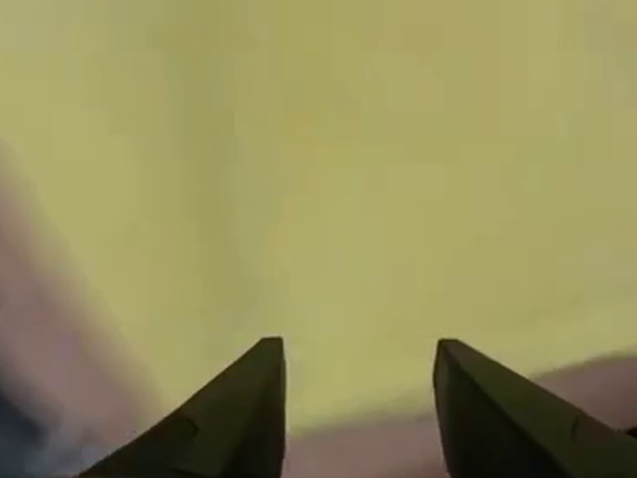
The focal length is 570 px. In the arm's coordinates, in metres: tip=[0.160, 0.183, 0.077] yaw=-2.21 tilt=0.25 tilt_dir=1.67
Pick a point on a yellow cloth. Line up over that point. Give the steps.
Yellow cloth: pixel (368, 147)
Where the gripper would land: (391, 182)
Offset right in the image ≈ -0.008 m
Offset up in the image ≈ 0.011 m
Image right, in the arm's axes = (cos(yaw), sin(yaw)) = (cos(-2.21), sin(-2.21)) = (-0.597, -0.803)
Image up, in the arm's axes = (-sin(yaw), cos(yaw)) = (0.803, -0.597)
Move = offset right · image right + offset up · image up = -0.008 · (-0.597, -0.803) + 0.011 · (0.803, -0.597) = (0.014, 0.000) m
Target = tip + move = (0.160, 0.183) + (0.014, 0.000) = (0.174, 0.183) m
Length of the move = √(0.014² + 0.000²) = 0.014 m
Lined up to begin with (within 0.02 m)? 0.014 < 0.02, so yes
